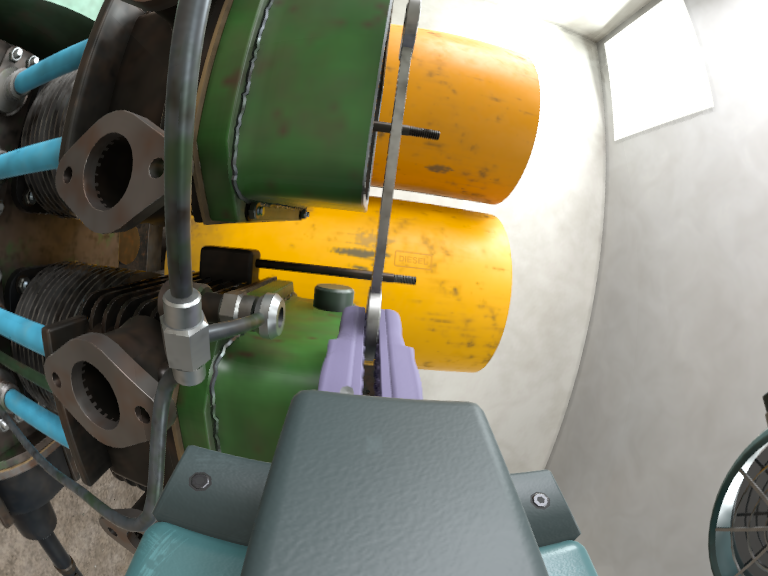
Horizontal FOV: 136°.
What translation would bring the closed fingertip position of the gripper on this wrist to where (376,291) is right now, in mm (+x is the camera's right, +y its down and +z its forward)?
(4, -16, -26)

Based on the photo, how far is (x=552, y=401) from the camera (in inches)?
107.93

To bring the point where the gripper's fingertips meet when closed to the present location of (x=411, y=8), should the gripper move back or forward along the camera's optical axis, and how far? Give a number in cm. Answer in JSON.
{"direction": "back", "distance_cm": 6.7}

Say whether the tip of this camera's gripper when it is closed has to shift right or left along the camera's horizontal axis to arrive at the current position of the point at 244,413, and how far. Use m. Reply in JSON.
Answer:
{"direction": "left", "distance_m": 0.058}

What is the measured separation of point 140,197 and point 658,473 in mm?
2770

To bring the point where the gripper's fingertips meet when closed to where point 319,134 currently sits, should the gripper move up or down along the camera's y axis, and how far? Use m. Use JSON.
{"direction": "up", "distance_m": 0.084}

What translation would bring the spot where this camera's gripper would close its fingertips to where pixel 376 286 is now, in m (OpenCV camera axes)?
(0.004, -0.019, -0.027)

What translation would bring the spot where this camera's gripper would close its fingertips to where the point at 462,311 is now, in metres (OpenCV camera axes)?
(0.193, 0.038, 0.580)

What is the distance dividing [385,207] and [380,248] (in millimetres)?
18

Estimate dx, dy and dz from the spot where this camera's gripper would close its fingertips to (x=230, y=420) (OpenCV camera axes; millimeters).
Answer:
(-66, 45, -34)

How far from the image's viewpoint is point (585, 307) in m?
2.633

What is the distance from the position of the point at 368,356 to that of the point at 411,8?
0.156m

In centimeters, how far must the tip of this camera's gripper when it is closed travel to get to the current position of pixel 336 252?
57.7

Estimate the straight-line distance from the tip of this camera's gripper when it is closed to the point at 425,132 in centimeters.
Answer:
15.1

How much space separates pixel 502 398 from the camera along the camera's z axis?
2698 mm

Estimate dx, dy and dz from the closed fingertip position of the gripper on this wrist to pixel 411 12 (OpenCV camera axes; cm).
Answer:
(1.9, -13.4, -6.6)

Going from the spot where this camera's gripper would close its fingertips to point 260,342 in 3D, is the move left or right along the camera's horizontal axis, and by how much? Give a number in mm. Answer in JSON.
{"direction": "left", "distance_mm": 59}

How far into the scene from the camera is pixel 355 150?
0.129 metres

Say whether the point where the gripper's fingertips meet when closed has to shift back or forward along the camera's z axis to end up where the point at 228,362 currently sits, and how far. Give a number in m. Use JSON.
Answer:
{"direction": "back", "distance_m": 0.030}

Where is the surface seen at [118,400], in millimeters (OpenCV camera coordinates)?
(-108, 46, 95)
